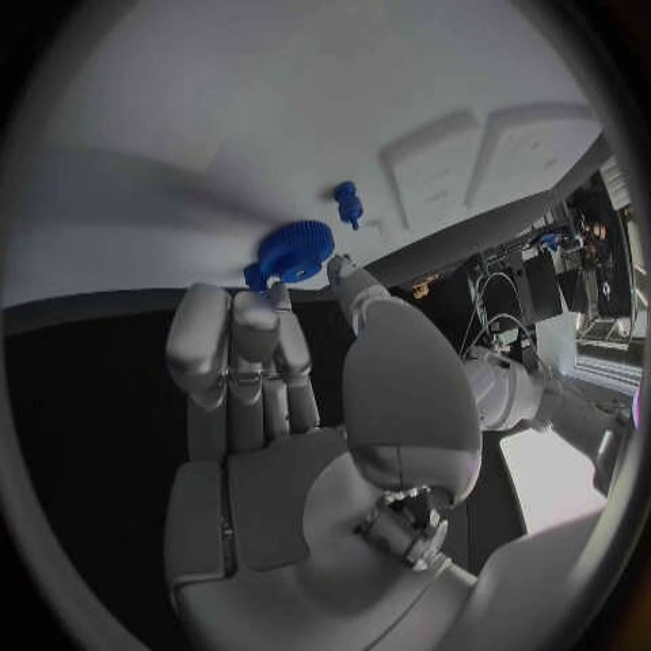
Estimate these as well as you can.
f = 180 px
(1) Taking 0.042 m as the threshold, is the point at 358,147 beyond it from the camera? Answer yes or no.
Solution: Yes.
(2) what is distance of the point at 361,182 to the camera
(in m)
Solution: 0.092
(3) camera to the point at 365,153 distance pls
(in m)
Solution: 0.072
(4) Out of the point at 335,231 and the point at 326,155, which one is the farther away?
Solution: point at 335,231
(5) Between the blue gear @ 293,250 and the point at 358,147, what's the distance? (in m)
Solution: 0.068
